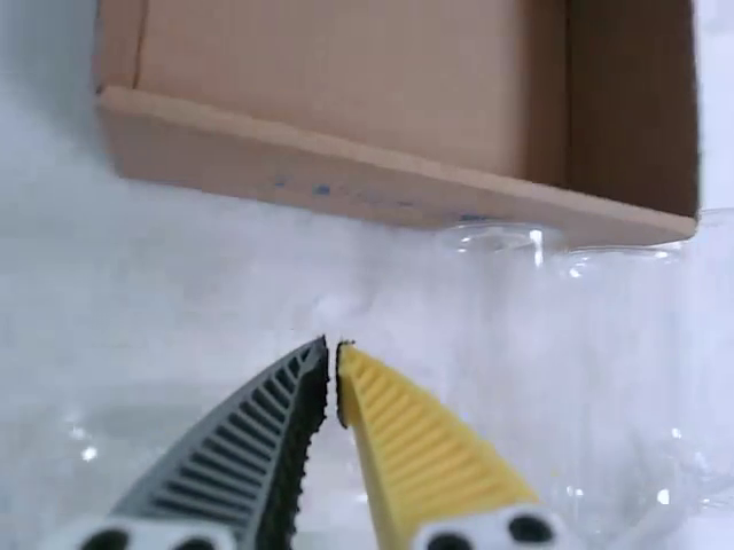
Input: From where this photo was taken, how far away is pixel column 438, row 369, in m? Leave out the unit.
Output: 0.183
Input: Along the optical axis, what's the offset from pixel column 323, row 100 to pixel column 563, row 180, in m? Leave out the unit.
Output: 0.031
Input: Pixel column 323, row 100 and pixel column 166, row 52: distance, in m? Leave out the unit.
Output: 0.054
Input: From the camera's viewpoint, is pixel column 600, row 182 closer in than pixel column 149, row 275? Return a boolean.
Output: false
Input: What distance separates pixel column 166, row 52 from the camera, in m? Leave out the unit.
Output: 0.170
